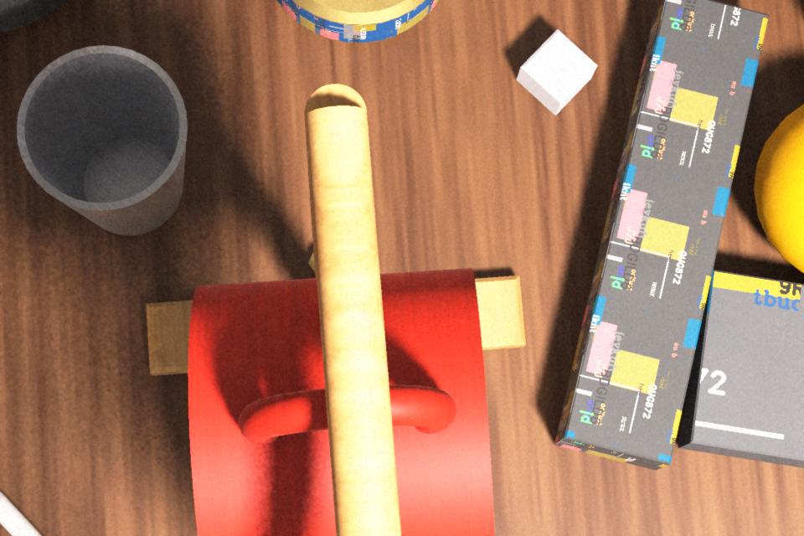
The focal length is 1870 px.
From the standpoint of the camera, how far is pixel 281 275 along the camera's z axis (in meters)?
0.810

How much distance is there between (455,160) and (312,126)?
378 millimetres

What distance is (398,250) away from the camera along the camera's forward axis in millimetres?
813

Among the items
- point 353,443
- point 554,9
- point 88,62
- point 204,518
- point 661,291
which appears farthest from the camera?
point 554,9

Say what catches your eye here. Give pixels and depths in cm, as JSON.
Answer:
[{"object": "block", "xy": [556, 72], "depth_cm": 80.5}, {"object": "cup", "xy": [106, 137], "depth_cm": 80.7}]

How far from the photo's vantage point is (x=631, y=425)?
0.766m

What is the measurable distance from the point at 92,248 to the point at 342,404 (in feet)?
1.301

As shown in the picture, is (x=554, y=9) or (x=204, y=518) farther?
(x=554, y=9)

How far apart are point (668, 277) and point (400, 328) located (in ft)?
0.996

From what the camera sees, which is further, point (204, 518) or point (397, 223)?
point (397, 223)

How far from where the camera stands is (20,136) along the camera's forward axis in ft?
2.344

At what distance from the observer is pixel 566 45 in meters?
0.807

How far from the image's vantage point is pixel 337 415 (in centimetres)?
43.3

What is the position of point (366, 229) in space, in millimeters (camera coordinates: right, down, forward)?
(-8, -9, 441)

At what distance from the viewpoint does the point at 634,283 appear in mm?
777

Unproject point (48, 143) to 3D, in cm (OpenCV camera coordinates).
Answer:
(-14.2, -5.0, 75.0)

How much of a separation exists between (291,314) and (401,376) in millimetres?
36

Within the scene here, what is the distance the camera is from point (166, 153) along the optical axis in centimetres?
81.1
